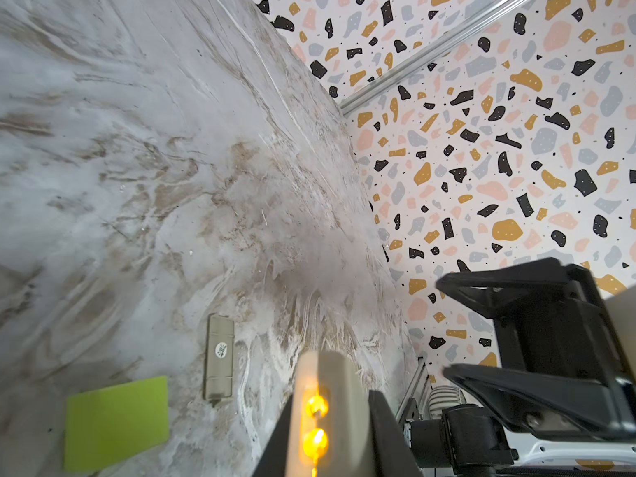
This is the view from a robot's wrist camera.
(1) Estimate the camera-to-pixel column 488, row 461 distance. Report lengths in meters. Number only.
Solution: 0.347
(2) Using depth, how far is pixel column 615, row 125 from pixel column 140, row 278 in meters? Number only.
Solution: 0.927
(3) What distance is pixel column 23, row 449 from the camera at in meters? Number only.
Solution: 0.118
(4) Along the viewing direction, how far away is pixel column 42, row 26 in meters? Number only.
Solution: 0.188
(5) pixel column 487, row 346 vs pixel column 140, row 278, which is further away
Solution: pixel column 487, row 346
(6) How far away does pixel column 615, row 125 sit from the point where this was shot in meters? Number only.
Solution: 0.603
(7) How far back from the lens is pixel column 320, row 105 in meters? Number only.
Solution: 0.663
